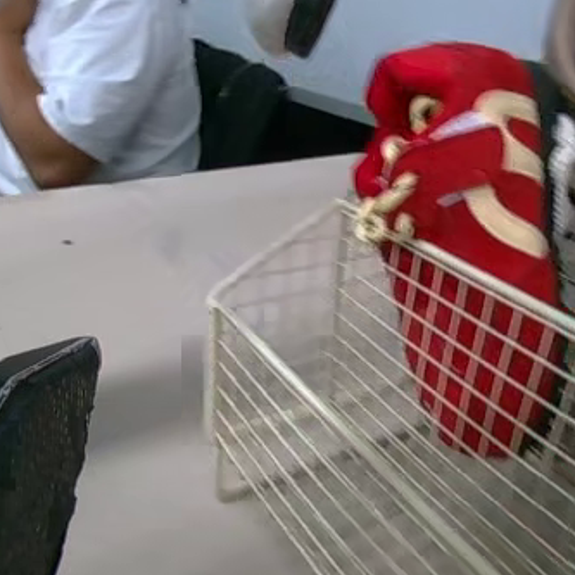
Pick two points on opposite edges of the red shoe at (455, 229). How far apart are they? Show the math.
True size ≈ 15.5 cm
Edge pixels: (437, 45), (479, 455)
Size in the image = √((479 - 437)² + (455 - 45)²) = 412 px
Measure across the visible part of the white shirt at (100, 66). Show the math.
True size ≈ 20.5 cm
Edge pixels: (39, 81), (192, 45)
Size in the image = √((192 - 39)² + (81 - 45)²) = 157 px
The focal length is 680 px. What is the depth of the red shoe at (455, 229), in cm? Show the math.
Depth = focal length × true size / size in the image = 680 × 15.5 / 412 = 25.6 cm
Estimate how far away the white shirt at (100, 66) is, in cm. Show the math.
Depth = focal length × true size / size in the image = 680 × 20.5 / 157 = 88.8 cm
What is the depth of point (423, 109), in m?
0.256
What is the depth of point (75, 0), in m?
0.830
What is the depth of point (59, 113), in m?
0.850
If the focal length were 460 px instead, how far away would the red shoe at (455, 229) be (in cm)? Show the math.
Depth = focal length × true size / size in the image = 460 × 15.5 / 412 = 17.3 cm
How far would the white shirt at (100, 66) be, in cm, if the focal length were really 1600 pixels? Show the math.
Depth = focal length × true size / size in the image = 1600 × 20.5 / 157 = 208.9 cm
